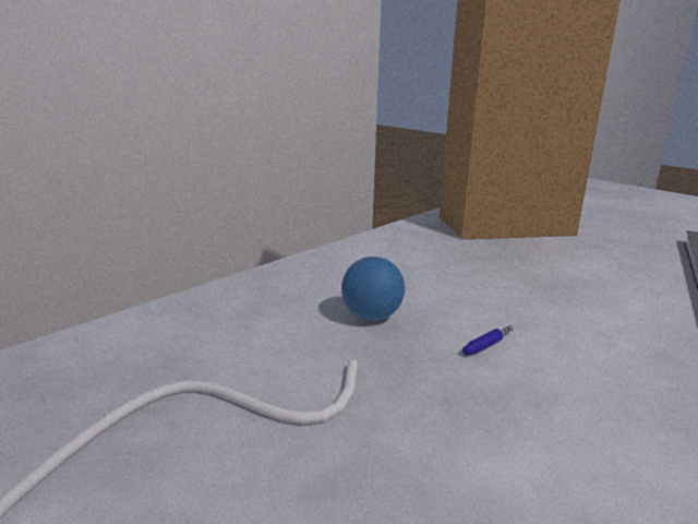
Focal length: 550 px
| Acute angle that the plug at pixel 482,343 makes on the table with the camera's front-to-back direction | 49 degrees |
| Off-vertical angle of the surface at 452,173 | 0 degrees |
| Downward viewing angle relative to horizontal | 22 degrees |
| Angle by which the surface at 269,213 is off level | 90 degrees |
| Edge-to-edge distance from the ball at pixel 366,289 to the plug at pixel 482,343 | 0.048 meters |
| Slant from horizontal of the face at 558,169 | 90 degrees |
